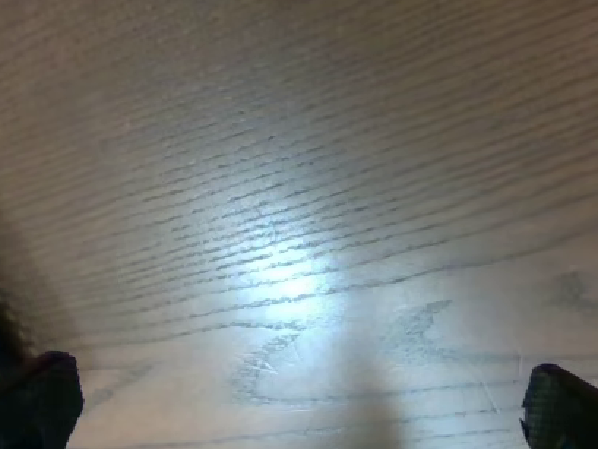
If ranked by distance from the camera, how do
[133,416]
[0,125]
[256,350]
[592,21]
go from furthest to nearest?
[133,416] > [256,350] > [0,125] > [592,21]

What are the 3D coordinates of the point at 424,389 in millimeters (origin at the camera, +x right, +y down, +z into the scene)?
(66, 87, 251)

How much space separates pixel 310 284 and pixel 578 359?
0.138m

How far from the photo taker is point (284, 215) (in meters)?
0.213

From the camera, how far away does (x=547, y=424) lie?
86 millimetres

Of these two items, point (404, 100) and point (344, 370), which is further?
point (344, 370)

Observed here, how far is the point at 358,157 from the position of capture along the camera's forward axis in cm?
19.8

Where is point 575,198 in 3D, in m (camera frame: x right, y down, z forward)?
(0.116, -0.011, 0.198)

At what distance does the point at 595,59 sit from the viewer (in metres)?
0.174

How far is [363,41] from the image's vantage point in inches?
7.01

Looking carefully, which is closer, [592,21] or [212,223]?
[592,21]

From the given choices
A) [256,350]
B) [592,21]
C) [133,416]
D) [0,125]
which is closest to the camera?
[592,21]

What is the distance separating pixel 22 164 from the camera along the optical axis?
212 mm

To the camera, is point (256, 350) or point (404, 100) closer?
point (404, 100)

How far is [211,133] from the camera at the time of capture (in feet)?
0.652

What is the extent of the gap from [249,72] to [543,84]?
11.3 cm

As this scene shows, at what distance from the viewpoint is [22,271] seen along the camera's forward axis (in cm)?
23.8

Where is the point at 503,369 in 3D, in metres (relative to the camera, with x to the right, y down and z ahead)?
(0.104, 0.074, 0.241)

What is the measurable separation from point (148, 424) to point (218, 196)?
0.515 feet

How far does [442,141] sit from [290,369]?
0.140m

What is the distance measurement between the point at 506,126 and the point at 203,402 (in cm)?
21.1

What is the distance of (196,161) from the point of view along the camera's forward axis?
0.205 meters

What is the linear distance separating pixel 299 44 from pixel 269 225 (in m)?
0.079
